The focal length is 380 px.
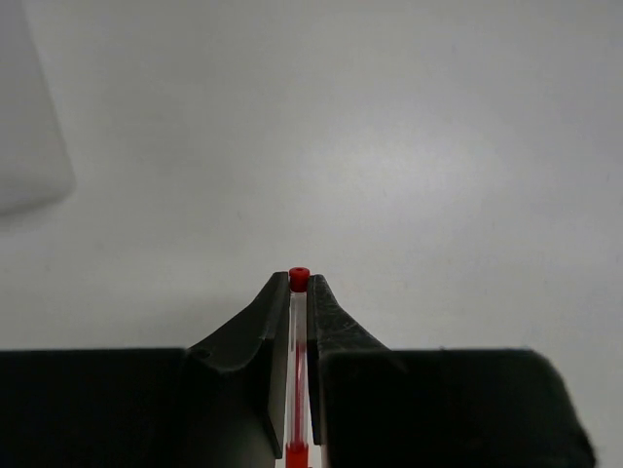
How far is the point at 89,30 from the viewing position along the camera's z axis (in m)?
0.24

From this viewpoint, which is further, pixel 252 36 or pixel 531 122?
pixel 531 122

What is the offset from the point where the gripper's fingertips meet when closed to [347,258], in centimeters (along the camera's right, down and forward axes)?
(2.8, -0.3, 10.4)

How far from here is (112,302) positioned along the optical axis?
23.8 cm

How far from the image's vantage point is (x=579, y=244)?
0.27m

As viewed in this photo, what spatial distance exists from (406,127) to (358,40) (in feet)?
0.22

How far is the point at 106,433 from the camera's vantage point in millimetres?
30

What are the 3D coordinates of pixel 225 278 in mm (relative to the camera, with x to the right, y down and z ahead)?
(-57, 25, 245)

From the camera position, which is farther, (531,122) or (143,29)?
(531,122)

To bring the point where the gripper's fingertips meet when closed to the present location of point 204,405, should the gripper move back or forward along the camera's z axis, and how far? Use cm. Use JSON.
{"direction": "back", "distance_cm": 10.6}

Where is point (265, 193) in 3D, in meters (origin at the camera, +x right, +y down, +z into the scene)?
(-0.032, -0.030, 0.248)

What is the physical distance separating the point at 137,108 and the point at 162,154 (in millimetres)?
33

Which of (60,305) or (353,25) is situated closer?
(60,305)

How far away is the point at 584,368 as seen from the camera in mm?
273

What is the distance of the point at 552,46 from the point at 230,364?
31.9 cm

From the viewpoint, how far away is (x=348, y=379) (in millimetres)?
33

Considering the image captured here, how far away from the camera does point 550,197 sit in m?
0.27

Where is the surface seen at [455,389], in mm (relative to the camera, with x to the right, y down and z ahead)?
(12, 13, 32)

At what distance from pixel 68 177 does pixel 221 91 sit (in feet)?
0.36

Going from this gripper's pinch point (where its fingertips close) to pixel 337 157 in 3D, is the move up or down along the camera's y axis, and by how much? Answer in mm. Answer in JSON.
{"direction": "up", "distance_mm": 71}

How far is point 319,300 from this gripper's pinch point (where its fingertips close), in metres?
0.04

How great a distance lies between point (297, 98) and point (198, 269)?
5.06 inches

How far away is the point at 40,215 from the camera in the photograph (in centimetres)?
23.3

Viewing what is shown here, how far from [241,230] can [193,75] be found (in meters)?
0.10

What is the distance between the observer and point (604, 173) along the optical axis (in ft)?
0.90
